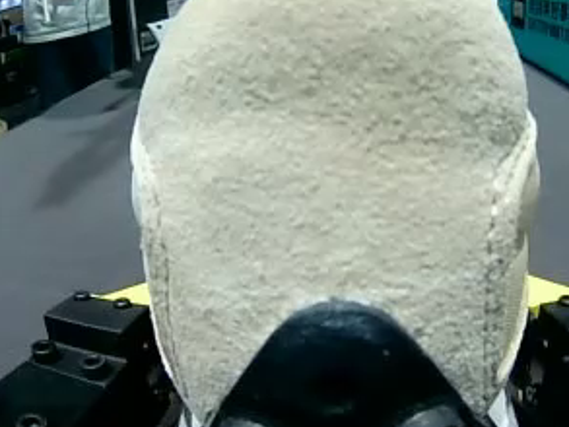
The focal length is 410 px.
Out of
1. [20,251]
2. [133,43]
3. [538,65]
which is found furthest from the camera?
[133,43]

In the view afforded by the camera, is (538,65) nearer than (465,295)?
No

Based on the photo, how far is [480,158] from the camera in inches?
2.26

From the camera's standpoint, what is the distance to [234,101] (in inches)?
2.37

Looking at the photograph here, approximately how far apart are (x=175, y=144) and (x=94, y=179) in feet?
0.777

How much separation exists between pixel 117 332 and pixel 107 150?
27.4 centimetres

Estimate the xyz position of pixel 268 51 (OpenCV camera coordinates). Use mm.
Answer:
(-3, -24, 57)

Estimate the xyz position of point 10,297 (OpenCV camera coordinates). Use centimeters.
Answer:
(-13.3, 4.8, 16.5)

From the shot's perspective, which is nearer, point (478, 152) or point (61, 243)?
point (478, 152)

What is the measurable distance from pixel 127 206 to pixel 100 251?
45 millimetres

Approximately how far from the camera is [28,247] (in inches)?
7.93

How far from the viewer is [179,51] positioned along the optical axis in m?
0.063

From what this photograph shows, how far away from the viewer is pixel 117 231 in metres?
0.213

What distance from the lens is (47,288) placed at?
0.568 ft

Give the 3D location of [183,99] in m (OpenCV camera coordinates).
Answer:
(-0.017, -0.018, 0.063)

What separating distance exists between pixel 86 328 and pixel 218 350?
32 mm

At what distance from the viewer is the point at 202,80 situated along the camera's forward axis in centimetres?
6.1

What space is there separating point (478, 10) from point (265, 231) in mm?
49

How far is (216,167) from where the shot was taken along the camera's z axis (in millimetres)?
62

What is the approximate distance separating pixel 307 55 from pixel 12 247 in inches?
8.75

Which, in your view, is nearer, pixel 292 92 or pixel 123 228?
pixel 292 92

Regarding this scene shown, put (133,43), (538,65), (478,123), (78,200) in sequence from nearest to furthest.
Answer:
(478,123)
(78,200)
(538,65)
(133,43)

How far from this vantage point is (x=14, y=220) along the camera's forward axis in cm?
22.6
